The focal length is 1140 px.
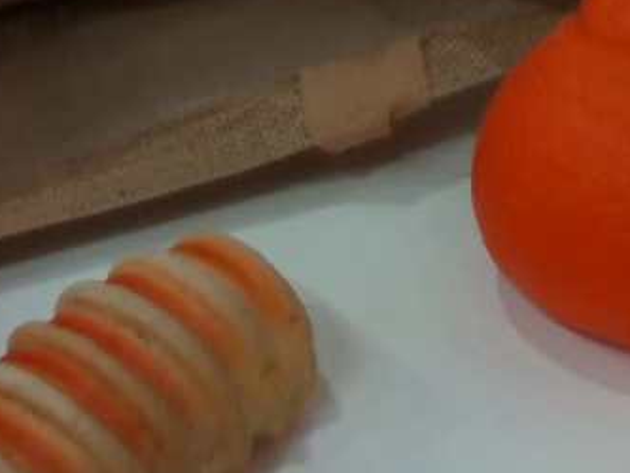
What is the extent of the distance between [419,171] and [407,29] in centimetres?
5.9

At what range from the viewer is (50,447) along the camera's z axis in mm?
222

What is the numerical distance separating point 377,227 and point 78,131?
0.110 meters

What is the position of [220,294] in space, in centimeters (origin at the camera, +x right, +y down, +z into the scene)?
(-2.1, 1.3, 25.7)

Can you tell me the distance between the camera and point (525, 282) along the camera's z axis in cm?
27.8

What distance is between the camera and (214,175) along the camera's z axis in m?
0.345

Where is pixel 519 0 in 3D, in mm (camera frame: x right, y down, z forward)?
(67, -77, 381)

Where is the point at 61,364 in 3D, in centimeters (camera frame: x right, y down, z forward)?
(-5.3, 2.7, 23.8)

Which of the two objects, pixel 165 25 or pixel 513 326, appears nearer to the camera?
pixel 513 326

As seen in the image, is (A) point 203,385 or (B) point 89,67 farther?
(B) point 89,67

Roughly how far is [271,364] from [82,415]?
0.163 ft

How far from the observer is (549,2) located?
375mm

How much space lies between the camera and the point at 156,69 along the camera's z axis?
0.399 meters

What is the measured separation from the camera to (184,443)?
23.8cm

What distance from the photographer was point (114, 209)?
0.340m

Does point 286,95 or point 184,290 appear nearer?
point 184,290

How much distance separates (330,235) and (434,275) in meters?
0.036

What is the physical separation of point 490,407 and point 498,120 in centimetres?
6.8

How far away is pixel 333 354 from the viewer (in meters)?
0.291

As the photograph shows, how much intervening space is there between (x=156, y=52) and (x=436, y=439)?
0.203m

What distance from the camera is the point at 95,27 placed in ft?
1.421
